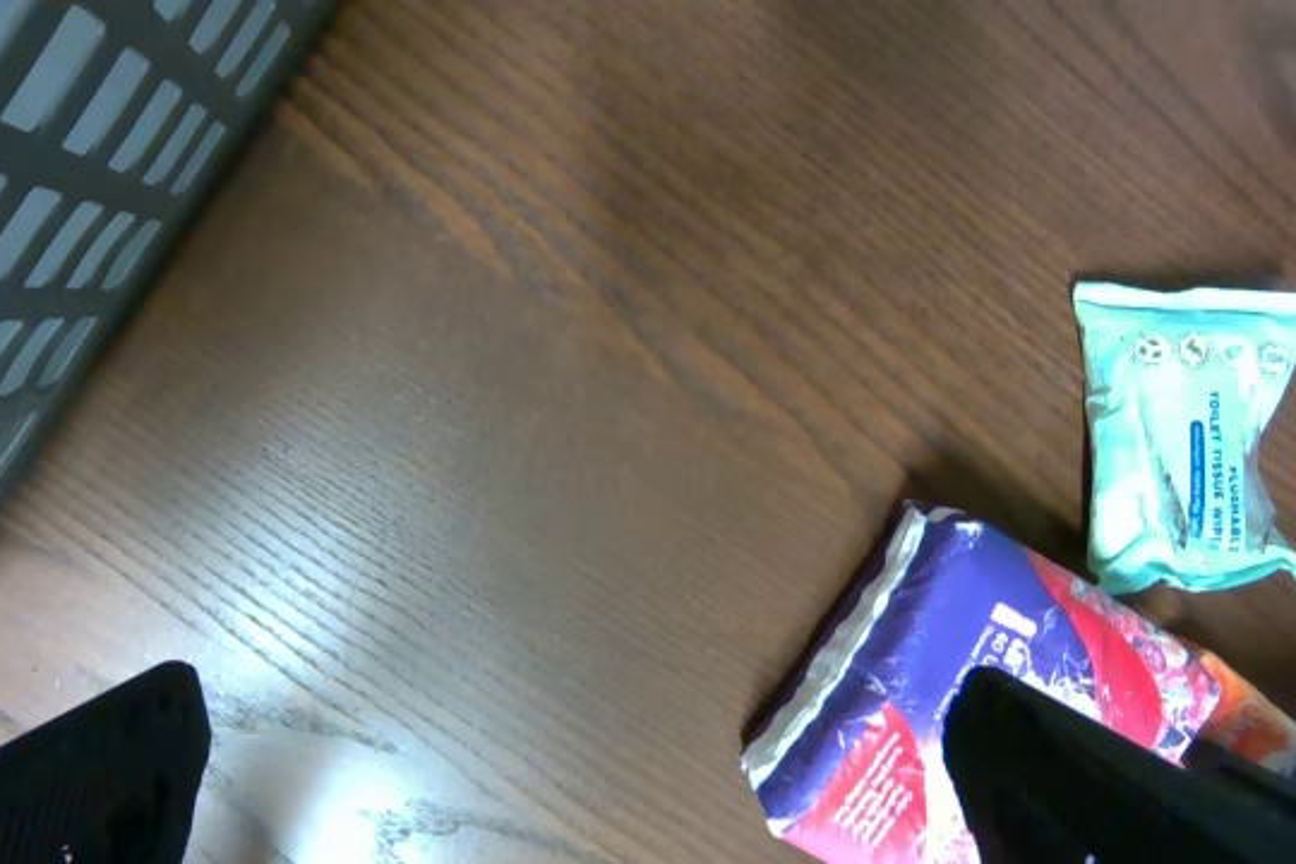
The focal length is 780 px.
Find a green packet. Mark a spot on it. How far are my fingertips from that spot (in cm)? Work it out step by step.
Where the fingertips would meet: pixel (562, 709), depth ≈ 9.5 cm
Green packet: pixel (1194, 349), depth ≈ 30.2 cm
Ahead = object depth - fingertip depth = 30.2 - 9.5 = 20.7 cm
Right of the fingertips ≈ 24.5 cm
Down from the fingertips ≈ -6.7 cm
Straight-line distance = sqrt(ahead^2 + right^2 + down^2) = sqrt(20.7^2 + 24.5^2 + (-6.7)^2) = 32.8 cm
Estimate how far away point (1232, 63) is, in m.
0.313
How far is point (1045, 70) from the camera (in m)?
0.307
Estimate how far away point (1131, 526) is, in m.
0.302
